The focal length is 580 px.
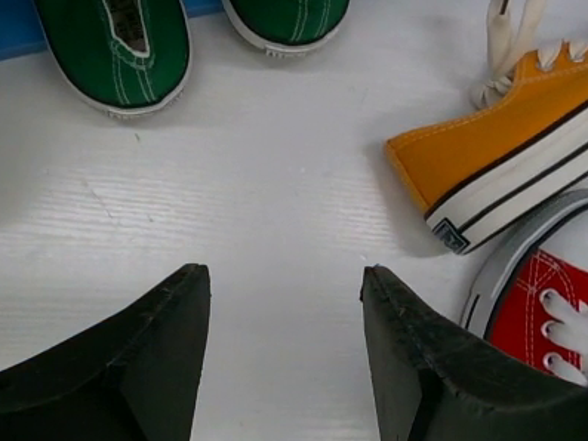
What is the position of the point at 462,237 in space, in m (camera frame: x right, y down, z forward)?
(0.084, 0.008, 0.285)

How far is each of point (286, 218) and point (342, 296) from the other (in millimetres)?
54

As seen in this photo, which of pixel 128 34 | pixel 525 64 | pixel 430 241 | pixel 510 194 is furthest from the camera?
pixel 430 241

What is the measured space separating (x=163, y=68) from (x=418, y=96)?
151mm

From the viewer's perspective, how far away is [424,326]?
9.9 cm

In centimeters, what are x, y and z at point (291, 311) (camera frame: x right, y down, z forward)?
(-0.1, 5.0, 31.8)

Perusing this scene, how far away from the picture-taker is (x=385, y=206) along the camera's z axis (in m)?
0.33

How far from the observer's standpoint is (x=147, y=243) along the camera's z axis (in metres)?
0.31

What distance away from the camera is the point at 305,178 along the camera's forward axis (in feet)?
1.06

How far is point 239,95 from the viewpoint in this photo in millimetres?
320

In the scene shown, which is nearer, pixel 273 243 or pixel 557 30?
pixel 273 243

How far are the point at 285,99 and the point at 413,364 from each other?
258 mm

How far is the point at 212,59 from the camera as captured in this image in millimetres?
319

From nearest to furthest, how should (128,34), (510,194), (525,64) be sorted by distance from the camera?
(128,34) → (510,194) → (525,64)

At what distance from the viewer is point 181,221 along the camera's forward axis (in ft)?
1.02

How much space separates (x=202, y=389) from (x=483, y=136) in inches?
7.71

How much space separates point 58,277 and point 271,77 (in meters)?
0.16

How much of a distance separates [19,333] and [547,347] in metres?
0.27

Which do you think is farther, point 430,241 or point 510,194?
point 430,241

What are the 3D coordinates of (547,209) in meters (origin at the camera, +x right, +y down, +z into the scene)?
(0.134, -0.006, 0.303)

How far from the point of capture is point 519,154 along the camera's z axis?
283mm

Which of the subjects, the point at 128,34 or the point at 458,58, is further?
the point at 458,58

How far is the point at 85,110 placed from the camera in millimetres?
309
